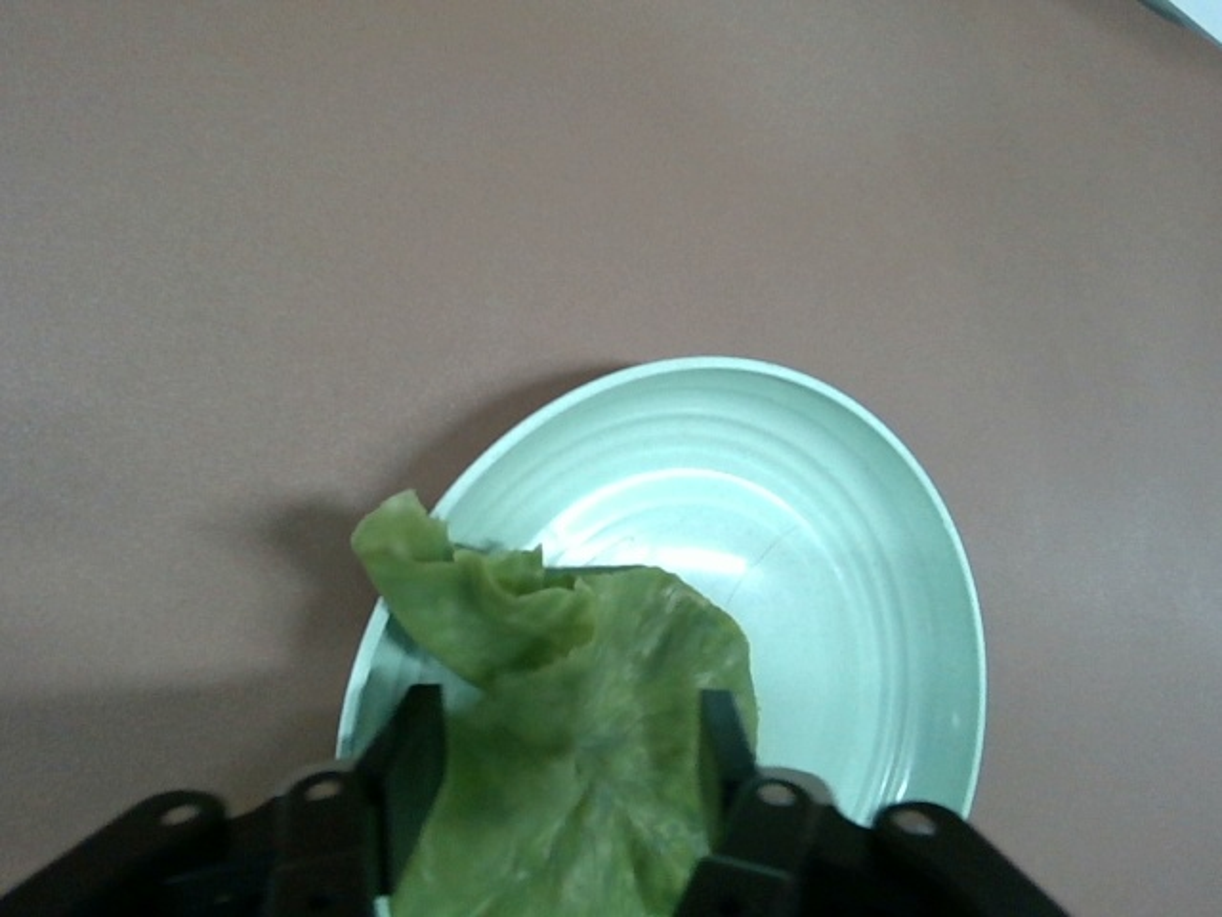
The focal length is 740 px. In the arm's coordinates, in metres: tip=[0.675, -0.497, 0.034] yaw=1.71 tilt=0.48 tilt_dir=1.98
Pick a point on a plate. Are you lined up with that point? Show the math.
Plate: at (841, 554)
Spot straight below the gripper: (565, 743)
Error right in the picture ≈ 0.099 m
Error up in the picture ≈ 0.036 m
Picture right, in the arm's axes = (cos(yaw), sin(yaw)) = (cos(1.71), sin(1.71)) = (-0.139, 0.990)
Picture up, in the arm's axes = (-sin(yaw), cos(yaw)) = (-0.990, -0.139)
Move = error right × picture right + error up × picture up = 0.099 × (-0.139, 0.990) + 0.036 × (-0.990, -0.139) = (-0.049, 0.093) m
Goal = tip + move = (0.675, -0.497) + (-0.049, 0.093) = (0.626, -0.404) m
Length of the move = √((-0.049)² + 0.093²) = 0.105 m
Lined up (within 0.02 m)? 0.105 ≥ 0.02, so no
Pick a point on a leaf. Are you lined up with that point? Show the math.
Leaf: at (573, 707)
Spot straight below the gripper: (565, 743)
Error right in the picture ≈ 0.001 m
Error up in the picture ≈ 0.008 m
Picture right, in the arm's axes = (cos(yaw), sin(yaw)) = (cos(1.71), sin(1.71)) = (-0.139, 0.990)
Picture up, in the arm's axes = (-sin(yaw), cos(yaw)) = (-0.990, -0.139)
Move = error right × picture right + error up × picture up = 0.001 × (-0.139, 0.990) + 0.008 × (-0.990, -0.139) = (-0.008, 0.000) m
Goal = tip + move = (0.675, -0.497) + (-0.008, 0.000) = (0.667, -0.497) m
Length of the move = √((-0.008)² + 0.000²) = 0.008 m
Lined up (within 0.02 m)? 0.008 < 0.02, so yes
